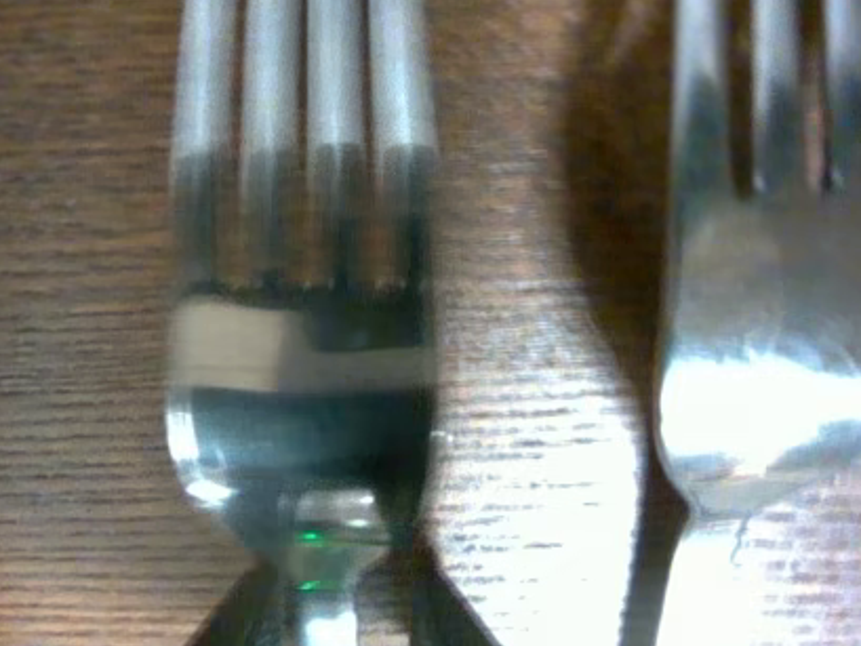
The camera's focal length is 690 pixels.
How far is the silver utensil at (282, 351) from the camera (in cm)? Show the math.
Physical size ≈ 3.0 cm
Edges: (172, 350), (433, 353)
Size in pixels = √((433 − 172)² + (353 − 350)²) = 261 px
Depth = focal length × physical size / size in pixels = 690 × 3.0 / 261 = 7.9 cm
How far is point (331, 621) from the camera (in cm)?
9.3
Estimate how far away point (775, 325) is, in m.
0.065
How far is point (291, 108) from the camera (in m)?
0.069
